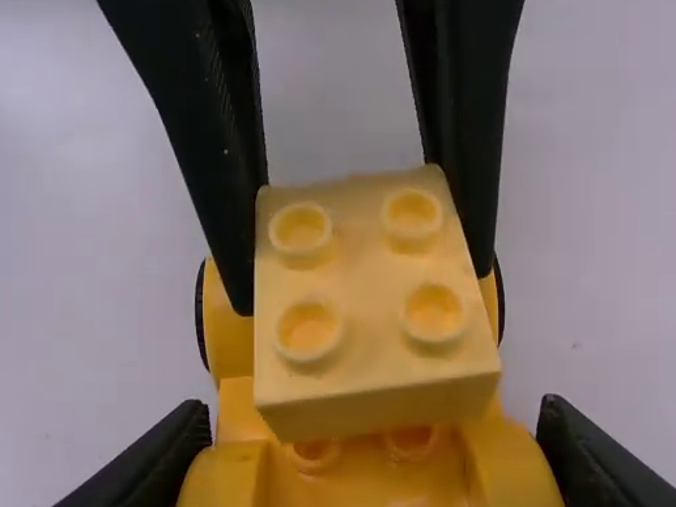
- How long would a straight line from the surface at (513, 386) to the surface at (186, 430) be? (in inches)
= 2.8
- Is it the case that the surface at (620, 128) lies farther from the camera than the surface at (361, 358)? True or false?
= true
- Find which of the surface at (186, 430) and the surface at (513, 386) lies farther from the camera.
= surface at (513, 386)
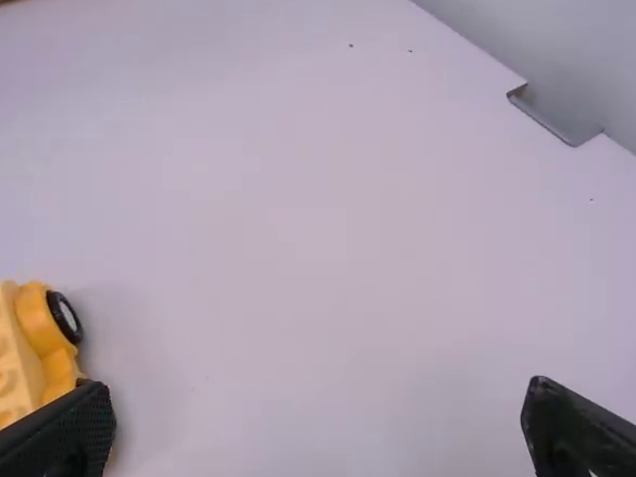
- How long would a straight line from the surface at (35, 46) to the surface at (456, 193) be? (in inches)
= 13.5
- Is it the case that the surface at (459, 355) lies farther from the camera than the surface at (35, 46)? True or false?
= false
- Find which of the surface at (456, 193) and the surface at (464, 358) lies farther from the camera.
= surface at (456, 193)
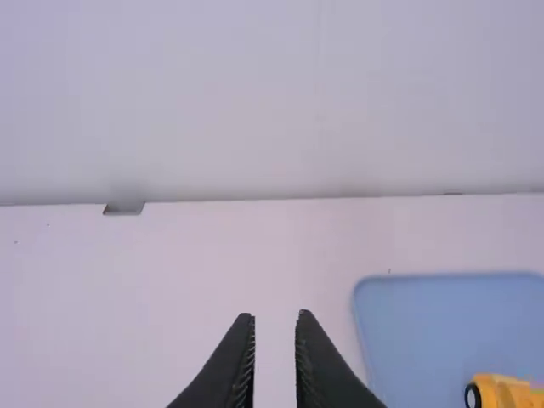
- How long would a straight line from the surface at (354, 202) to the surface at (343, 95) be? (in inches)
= 7.1
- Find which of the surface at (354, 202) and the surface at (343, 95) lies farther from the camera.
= surface at (354, 202)
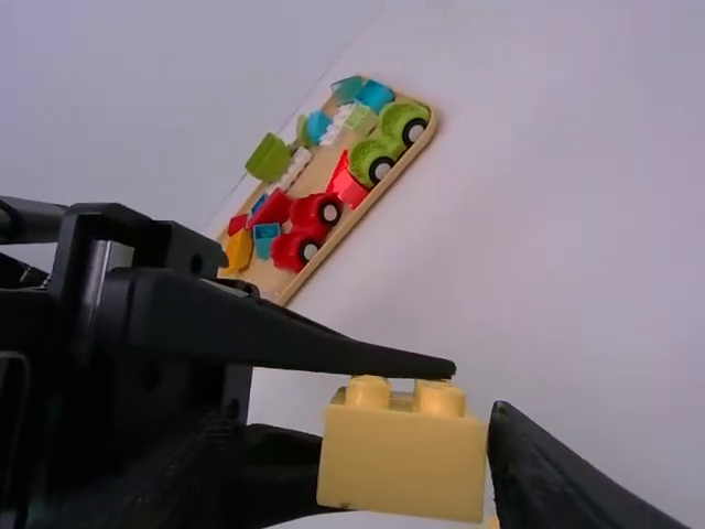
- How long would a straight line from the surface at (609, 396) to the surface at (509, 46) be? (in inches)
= 13.4
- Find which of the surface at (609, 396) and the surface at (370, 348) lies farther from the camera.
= surface at (609, 396)
